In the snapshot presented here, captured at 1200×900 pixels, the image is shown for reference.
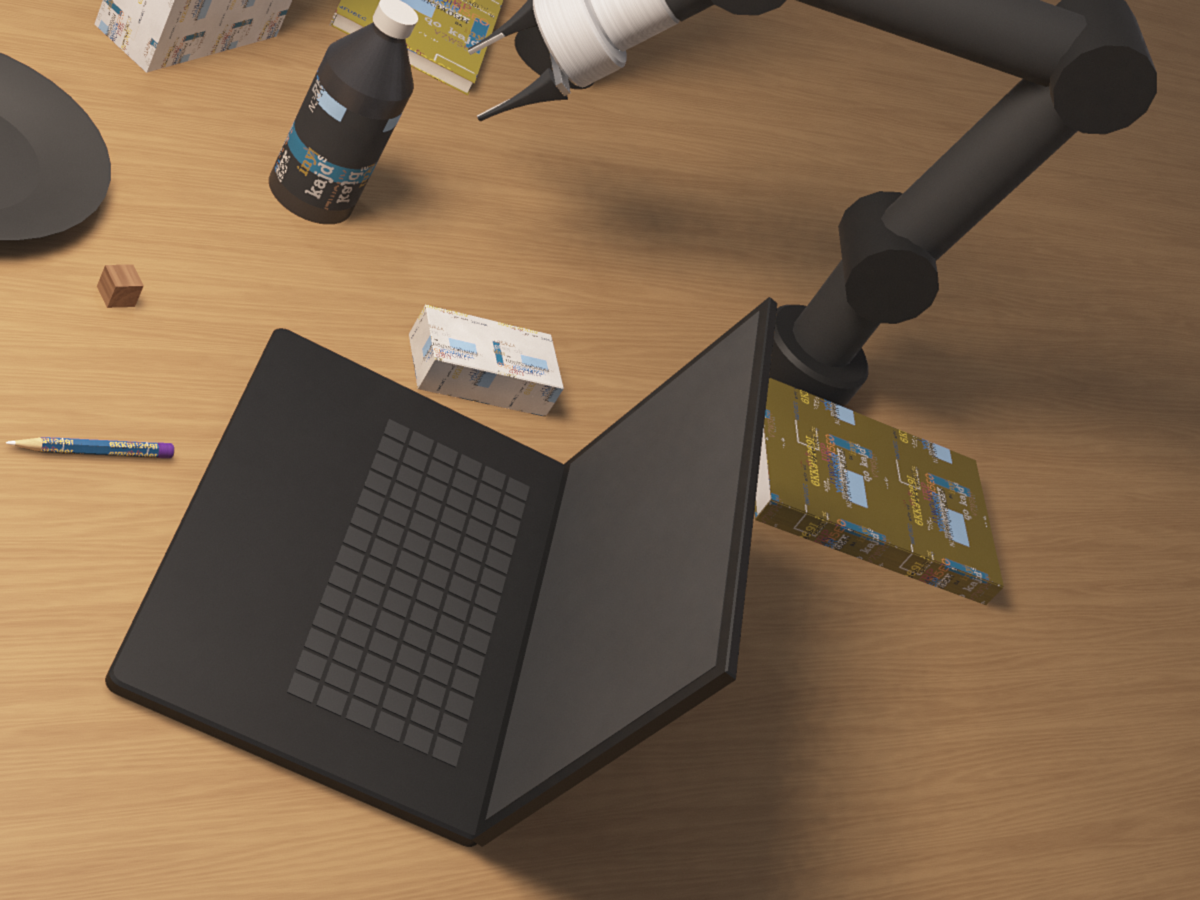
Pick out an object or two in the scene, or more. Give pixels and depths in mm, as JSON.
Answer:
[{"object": "box", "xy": [485, 361], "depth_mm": 1321}, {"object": "cube", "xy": [120, 286], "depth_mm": 1212}]

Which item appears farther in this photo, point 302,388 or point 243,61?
point 243,61

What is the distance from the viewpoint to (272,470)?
117.5 centimetres

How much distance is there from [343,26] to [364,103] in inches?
12.05

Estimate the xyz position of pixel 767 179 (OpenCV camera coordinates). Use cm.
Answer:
(16.6, -26.8, 177.7)

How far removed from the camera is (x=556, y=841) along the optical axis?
1.09 metres

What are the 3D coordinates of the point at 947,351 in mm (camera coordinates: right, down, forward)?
(332, -94, 1716)

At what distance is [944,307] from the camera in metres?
1.77

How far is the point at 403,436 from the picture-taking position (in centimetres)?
125.5

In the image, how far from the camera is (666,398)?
48.69 inches

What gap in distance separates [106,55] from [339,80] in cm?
22.4

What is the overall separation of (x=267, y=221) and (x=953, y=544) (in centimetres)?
60.3

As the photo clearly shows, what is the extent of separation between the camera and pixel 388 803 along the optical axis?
1042 millimetres

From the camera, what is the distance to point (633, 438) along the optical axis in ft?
4.07

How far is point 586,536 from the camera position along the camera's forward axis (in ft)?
3.93

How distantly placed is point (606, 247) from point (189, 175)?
376mm

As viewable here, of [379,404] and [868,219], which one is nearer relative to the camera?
[379,404]

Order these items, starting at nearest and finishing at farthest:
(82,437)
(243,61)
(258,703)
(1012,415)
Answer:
(258,703) < (82,437) < (243,61) < (1012,415)
